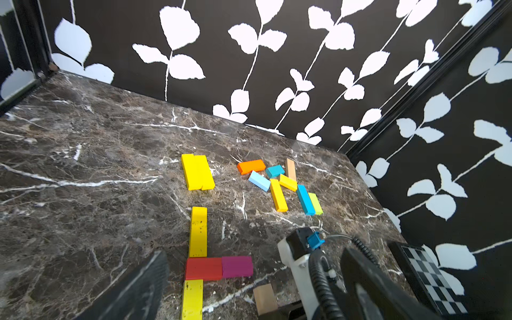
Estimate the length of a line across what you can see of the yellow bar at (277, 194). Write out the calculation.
Physical size ~ 9.3 cm
Edges: (272, 179), (283, 211)
Apparent size = sqrt((283 - 272)**2 + (211 - 179)**2) = 34 px
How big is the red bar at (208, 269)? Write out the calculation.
Physical size ~ 6.0 cm
Edges: (186, 269), (222, 269)
Apparent size = 222 - 186 = 36 px
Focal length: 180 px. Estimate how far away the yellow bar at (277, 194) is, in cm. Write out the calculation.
Distance = focal length * physical size / apparent size = 180 * 9.3 / 34 = 49.2 cm
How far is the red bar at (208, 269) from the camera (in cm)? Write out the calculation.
Distance = focal length * physical size / apparent size = 180 * 6.0 / 36 = 30.0 cm
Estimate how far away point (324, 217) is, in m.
0.536
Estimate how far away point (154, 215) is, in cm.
33.3
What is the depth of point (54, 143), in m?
0.340
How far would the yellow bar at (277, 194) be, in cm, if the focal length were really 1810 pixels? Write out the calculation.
Distance = focal length * physical size / apparent size = 1810 * 9.3 / 34 = 495.1 cm
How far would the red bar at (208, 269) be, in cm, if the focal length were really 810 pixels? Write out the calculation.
Distance = focal length * physical size / apparent size = 810 * 6.0 / 36 = 135.0 cm
